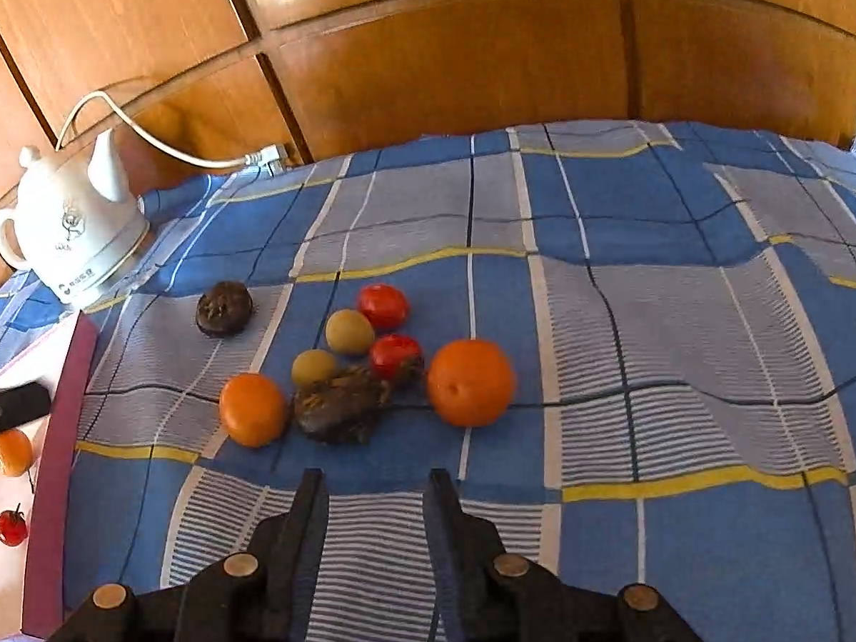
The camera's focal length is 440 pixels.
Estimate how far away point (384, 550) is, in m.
0.17
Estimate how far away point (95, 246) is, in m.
0.39
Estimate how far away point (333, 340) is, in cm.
24.2
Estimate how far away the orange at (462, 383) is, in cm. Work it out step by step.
Real span ≈ 3.8 cm
Edge pixels: (427, 383), (515, 383)
Apparent span = 515 - 427 = 88 px
Depth = focal length · real span / apparent span = 440 · 3.8 / 88 = 19.0 cm
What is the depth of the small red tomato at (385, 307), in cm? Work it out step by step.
Real span ≈ 3.0 cm
Edge pixels: (366, 285), (400, 324)
Apparent span = √((400 - 366)² + (324 - 285)²) = 52 px
Depth = focal length · real span / apparent span = 440 · 3.0 / 52 = 25.4 cm
